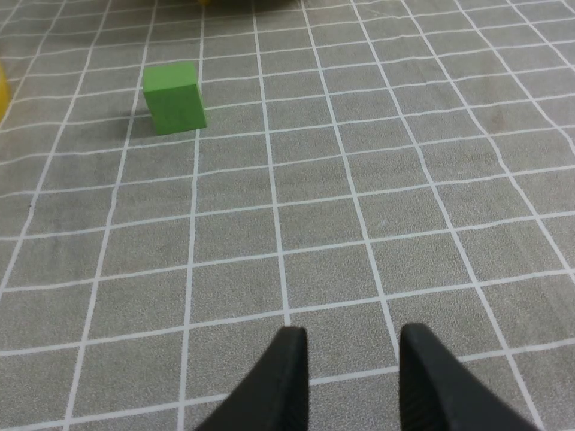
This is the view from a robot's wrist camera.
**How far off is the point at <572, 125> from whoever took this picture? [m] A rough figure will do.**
Measured from the camera, the point at <572, 125> is 0.36 m away.

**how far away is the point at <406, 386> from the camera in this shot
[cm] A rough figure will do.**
From where the picture was taken, the point at <406, 386> is about 11 cm away.

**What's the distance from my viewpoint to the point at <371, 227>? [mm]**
From where the picture was taken, the point at <371, 227> is about 306 mm away.

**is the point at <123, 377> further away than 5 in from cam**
yes

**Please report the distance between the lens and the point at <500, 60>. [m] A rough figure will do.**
From the viewpoint of this photo, the point at <500, 60> is 0.43 m away.

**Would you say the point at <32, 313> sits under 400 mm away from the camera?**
yes

